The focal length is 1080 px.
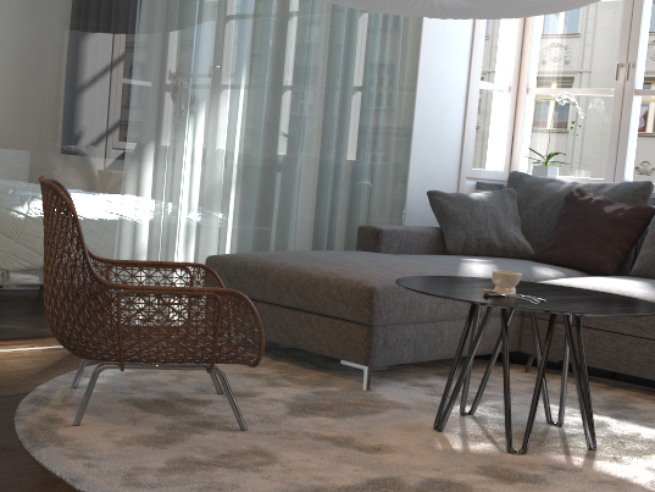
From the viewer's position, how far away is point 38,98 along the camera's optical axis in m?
4.16

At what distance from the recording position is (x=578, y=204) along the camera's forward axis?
5.35 metres

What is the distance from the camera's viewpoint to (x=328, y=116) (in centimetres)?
535

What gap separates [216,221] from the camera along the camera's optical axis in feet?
16.0

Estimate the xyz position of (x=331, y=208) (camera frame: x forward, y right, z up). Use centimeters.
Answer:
(544, 2, 19)

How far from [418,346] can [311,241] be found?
1.31m

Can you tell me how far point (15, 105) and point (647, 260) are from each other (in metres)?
2.85

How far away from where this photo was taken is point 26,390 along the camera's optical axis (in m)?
3.55

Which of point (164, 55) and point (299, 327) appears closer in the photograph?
point (299, 327)

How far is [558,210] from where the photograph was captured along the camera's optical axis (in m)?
5.50

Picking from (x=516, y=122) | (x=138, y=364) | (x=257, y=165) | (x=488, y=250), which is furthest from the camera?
(x=516, y=122)

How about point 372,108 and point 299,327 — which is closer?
point 299,327

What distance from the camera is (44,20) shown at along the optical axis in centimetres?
414

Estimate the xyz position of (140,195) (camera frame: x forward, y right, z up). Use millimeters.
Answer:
(4568, -795, 213)

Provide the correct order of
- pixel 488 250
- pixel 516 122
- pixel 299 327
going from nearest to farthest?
pixel 299 327, pixel 488 250, pixel 516 122

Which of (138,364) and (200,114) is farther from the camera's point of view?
(200,114)

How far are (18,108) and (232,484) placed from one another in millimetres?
2026

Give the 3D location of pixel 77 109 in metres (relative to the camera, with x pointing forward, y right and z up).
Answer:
(4.29, -1.00, 0.55)

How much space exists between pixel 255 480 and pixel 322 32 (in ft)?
9.81

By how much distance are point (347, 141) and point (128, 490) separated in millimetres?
3152

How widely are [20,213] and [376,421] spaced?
165 centimetres

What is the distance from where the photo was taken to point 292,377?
4.13m

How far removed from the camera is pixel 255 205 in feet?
16.6
